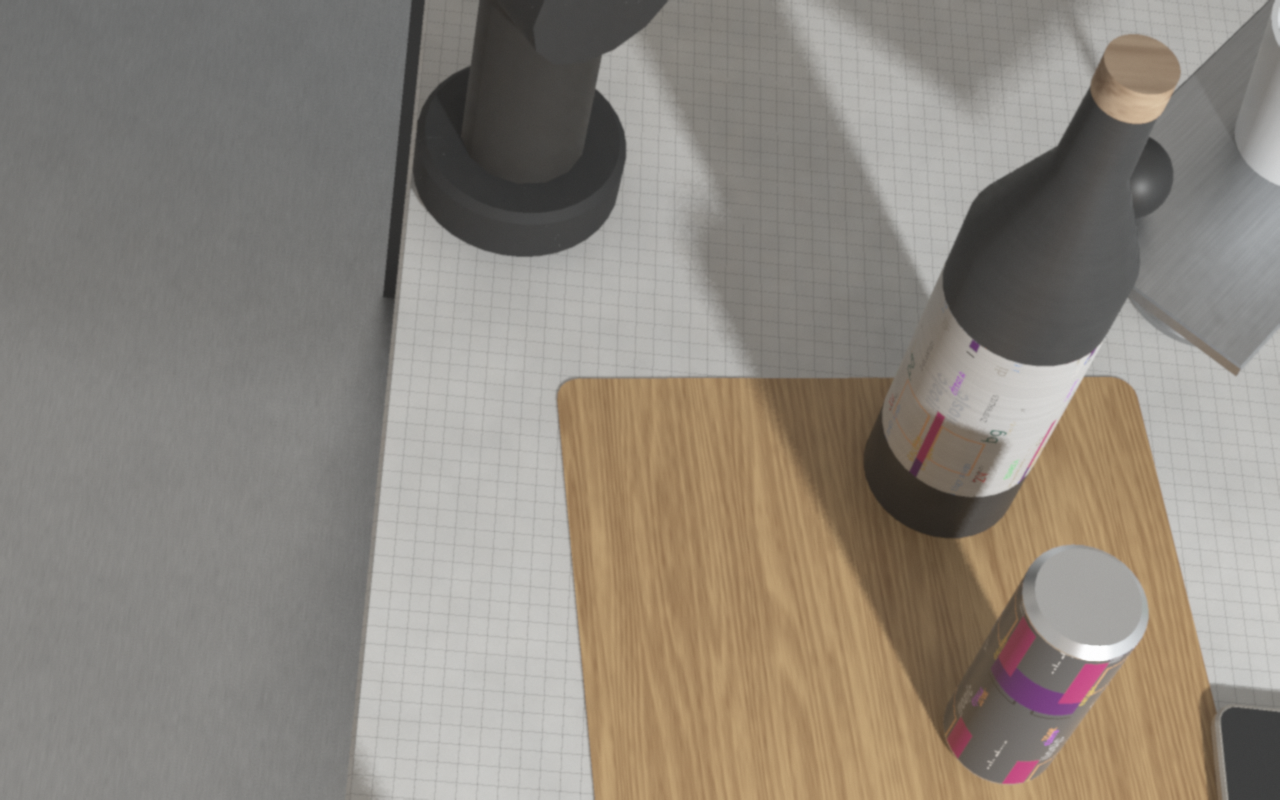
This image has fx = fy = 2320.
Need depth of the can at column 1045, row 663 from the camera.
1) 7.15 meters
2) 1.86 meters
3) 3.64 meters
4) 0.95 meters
4) 0.95 meters
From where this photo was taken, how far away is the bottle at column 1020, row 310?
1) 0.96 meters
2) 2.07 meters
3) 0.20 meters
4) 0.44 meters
1) 0.96 meters
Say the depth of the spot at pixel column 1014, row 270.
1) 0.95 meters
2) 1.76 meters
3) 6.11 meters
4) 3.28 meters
1) 0.95 meters
